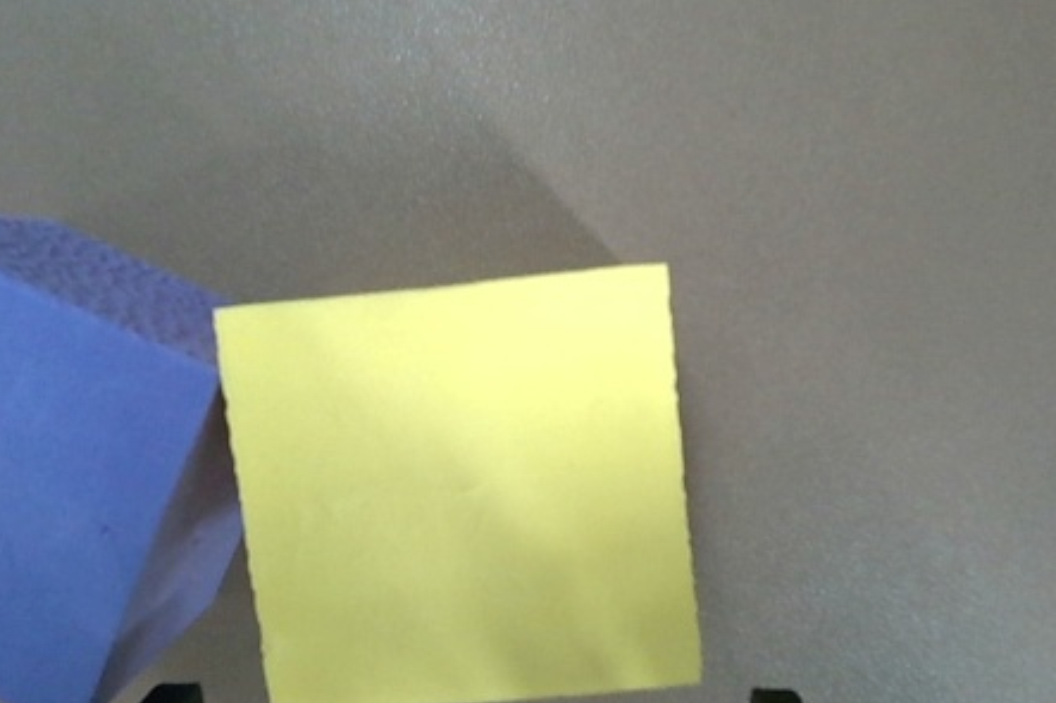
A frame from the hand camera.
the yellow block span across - 0.061 metres
